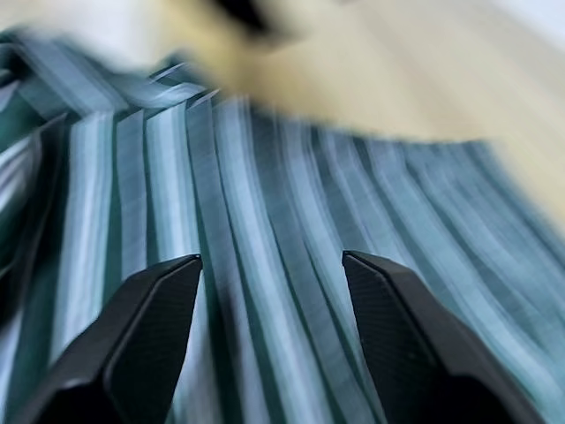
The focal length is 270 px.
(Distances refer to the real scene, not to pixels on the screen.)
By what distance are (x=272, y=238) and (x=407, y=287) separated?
8.3 cm

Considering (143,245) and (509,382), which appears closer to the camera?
(509,382)

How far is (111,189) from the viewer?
0.135 m

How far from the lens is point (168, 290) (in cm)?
7.1

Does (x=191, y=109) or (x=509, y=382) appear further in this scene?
(x=191, y=109)

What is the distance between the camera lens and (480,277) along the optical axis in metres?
0.152

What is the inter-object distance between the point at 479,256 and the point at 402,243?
5.0 cm

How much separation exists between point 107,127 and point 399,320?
17.0 cm

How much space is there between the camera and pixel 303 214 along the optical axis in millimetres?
151

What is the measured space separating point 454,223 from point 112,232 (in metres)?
0.194

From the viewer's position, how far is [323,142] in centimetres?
18.1

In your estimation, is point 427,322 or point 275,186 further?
point 275,186

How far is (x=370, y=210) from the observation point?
163 millimetres

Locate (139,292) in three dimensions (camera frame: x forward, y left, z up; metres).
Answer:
(0.066, 0.034, -0.016)

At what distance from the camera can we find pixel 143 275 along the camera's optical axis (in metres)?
0.073

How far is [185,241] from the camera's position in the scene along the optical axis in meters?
0.130

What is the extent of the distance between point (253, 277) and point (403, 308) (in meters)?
0.078

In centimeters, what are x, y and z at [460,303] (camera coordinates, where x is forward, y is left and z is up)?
(14.2, -9.5, -4.0)

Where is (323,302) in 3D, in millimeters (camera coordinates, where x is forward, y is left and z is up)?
(127, -21, -35)

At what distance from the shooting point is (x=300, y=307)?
12.3 cm

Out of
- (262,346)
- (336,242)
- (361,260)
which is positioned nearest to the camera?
(361,260)

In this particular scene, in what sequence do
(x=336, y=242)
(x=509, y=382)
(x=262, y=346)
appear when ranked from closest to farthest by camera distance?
(x=509, y=382)
(x=262, y=346)
(x=336, y=242)

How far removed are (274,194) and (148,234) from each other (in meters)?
0.068
